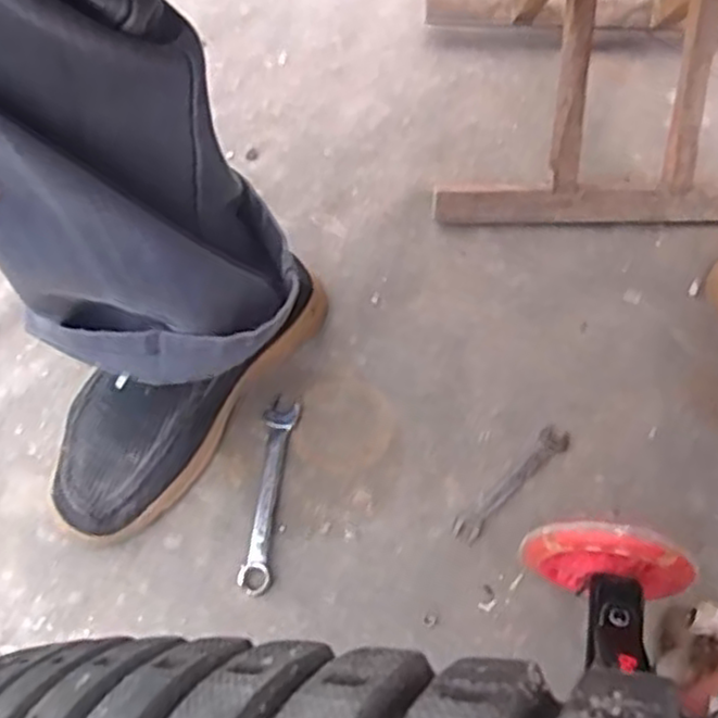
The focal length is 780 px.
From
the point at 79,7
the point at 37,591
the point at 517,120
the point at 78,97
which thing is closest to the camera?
the point at 79,7

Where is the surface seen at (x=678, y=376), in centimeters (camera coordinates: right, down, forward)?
(26.4, 1.5, 63.9)

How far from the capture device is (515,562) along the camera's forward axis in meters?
0.558

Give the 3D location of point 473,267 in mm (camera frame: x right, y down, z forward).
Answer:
(99, -77, 682)

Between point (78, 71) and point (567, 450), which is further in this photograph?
point (567, 450)

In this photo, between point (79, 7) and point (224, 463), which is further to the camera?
point (224, 463)

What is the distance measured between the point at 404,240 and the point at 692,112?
25.5cm

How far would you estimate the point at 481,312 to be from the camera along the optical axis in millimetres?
663

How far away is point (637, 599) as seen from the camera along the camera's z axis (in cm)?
45.6

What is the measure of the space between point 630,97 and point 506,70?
122mm

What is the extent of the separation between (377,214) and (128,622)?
1.273ft

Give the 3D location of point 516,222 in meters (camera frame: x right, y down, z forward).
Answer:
(0.139, -0.119, 0.699)

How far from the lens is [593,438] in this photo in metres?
0.607

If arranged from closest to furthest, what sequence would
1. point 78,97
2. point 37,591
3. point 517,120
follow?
point 78,97, point 37,591, point 517,120

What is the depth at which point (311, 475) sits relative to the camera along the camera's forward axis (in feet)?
1.920

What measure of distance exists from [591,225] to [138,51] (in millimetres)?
463

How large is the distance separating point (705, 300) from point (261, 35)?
503 mm

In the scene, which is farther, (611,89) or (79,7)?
(611,89)

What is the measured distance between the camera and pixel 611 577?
0.472 m

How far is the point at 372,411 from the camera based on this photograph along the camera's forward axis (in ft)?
2.019

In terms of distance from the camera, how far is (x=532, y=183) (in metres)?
0.689

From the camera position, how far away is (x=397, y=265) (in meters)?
0.675

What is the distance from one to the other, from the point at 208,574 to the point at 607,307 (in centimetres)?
39.3
